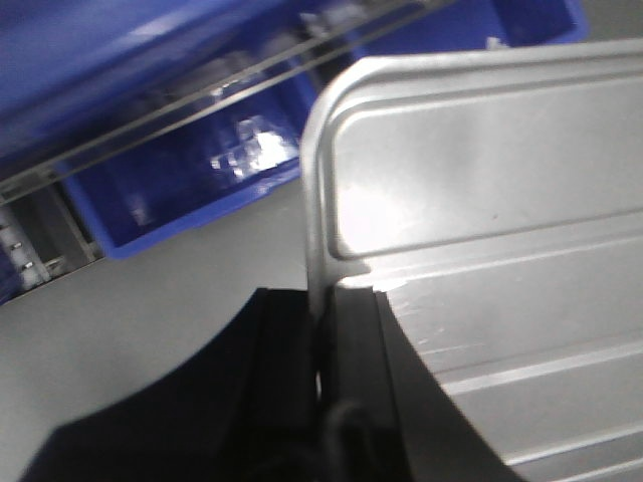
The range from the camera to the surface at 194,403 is 71 mm.
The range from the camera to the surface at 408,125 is 139 mm.
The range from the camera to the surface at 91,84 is 157 mm.
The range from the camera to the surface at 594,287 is 173 mm.
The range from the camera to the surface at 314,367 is 91 mm.
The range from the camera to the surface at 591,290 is 173 mm.
